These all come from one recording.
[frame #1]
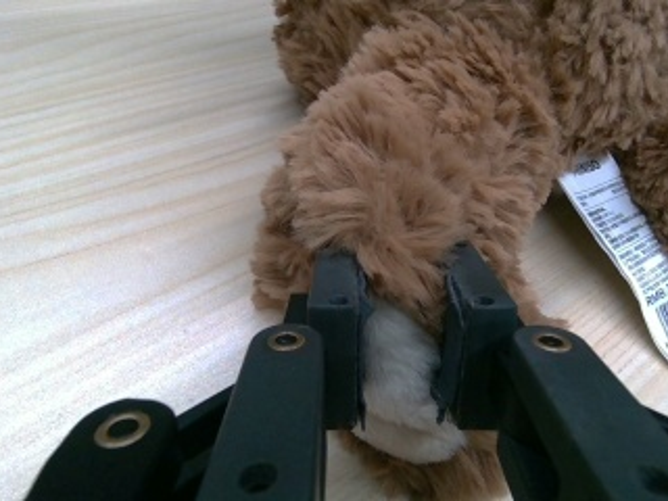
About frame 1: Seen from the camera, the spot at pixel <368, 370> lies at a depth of 0.08 metres.
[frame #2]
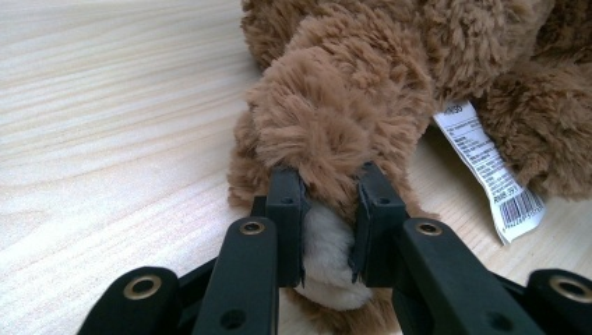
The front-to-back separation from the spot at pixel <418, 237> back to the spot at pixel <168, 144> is 0.07 metres.
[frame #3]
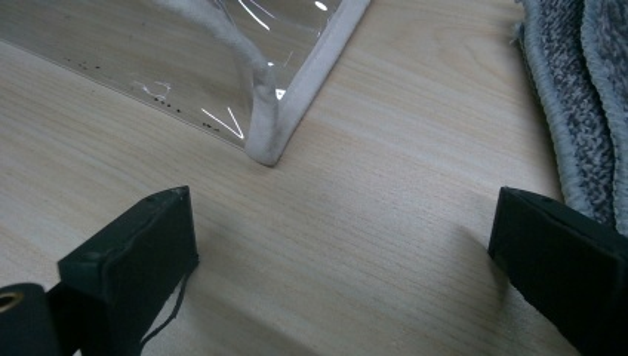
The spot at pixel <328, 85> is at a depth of 0.13 metres.
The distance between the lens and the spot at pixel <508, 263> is 0.08 metres.
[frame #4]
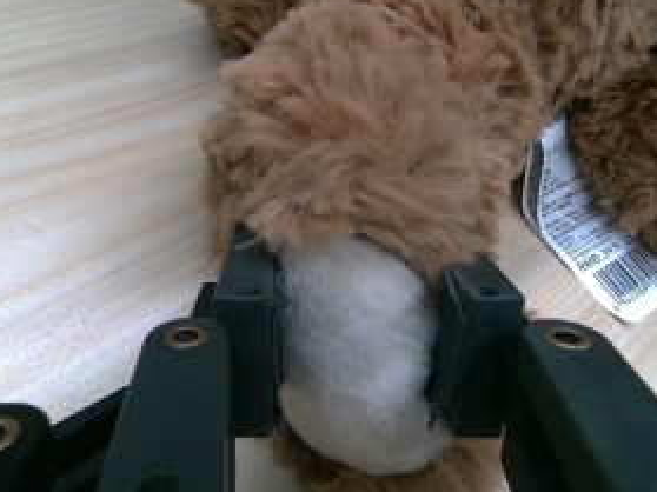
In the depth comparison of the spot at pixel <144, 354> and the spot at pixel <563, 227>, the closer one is the spot at pixel <144, 354>.
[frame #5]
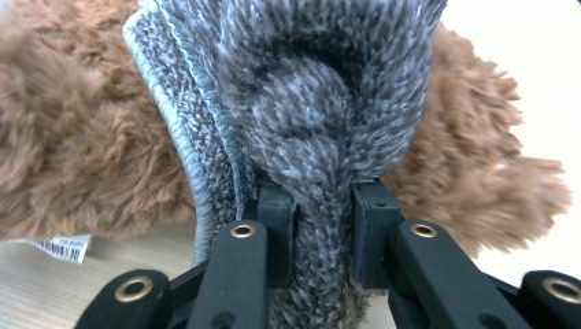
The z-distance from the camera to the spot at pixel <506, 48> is 0.29 metres.
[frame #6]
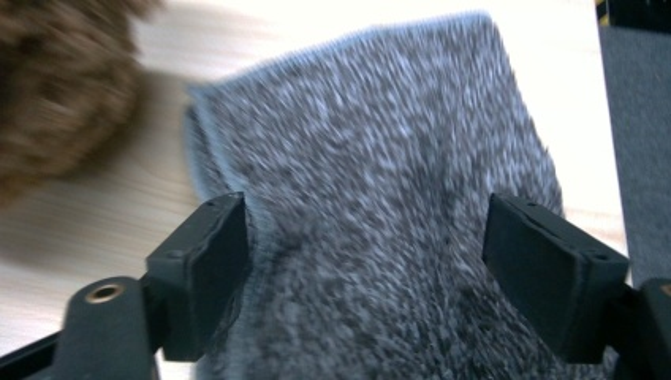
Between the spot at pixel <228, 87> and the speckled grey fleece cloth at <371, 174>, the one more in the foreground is the speckled grey fleece cloth at <371, 174>.
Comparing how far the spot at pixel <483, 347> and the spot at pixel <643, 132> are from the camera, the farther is the spot at pixel <643, 132>.
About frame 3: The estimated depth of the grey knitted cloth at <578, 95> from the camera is 0.11 metres.
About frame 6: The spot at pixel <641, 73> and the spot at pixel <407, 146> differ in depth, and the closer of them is the spot at pixel <407, 146>.
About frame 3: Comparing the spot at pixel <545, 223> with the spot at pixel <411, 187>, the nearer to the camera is the spot at pixel <545, 223>.
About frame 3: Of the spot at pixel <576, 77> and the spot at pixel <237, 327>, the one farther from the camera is the spot at pixel <576, 77>.
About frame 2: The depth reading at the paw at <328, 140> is 0.09 metres.
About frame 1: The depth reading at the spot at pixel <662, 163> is 0.15 metres.
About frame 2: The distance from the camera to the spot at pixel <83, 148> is 0.13 metres.
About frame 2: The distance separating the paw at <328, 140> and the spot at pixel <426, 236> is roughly 0.04 metres.
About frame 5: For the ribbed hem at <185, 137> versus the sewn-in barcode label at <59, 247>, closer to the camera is the ribbed hem.
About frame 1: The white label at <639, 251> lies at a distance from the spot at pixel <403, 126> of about 0.11 metres.
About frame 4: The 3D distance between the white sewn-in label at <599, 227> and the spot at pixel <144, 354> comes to 0.16 metres.
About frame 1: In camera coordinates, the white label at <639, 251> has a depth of 0.15 metres.
